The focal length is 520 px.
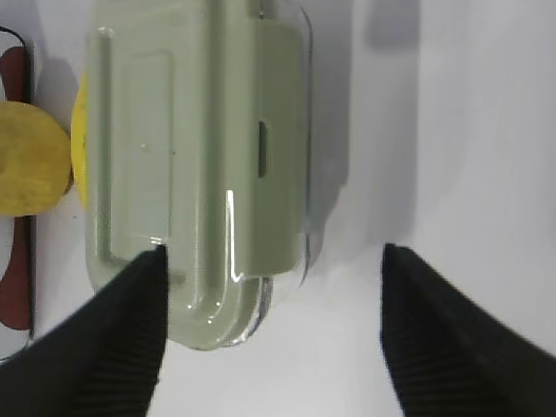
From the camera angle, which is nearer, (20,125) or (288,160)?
(288,160)

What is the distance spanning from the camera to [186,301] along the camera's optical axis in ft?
0.643

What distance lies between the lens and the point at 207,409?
0.293 m

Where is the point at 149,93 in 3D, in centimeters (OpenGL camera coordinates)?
(-5.0, 4.5, -19.9)

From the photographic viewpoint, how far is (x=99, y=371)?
0.256ft

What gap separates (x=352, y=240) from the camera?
221 millimetres

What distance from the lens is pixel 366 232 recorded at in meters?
0.216

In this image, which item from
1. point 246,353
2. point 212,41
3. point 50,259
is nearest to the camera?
point 212,41

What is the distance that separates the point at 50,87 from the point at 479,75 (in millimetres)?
312

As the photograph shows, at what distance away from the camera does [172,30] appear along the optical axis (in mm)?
187

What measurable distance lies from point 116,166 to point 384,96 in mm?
115

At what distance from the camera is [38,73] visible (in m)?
0.386

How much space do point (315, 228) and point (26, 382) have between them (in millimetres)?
171

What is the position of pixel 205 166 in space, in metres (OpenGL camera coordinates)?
(-0.026, 0.015, -0.182)

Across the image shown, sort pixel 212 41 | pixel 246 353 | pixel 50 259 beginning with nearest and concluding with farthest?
pixel 212 41
pixel 246 353
pixel 50 259

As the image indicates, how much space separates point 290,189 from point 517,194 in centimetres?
7.7

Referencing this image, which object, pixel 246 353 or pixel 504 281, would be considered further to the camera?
pixel 246 353

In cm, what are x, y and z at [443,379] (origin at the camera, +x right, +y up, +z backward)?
(2.6, -2.7, -8.5)

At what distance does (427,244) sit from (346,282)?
42 mm

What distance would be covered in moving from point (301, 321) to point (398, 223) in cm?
7.0

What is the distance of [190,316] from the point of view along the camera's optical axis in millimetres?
195

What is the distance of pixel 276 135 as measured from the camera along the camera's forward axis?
18.0cm
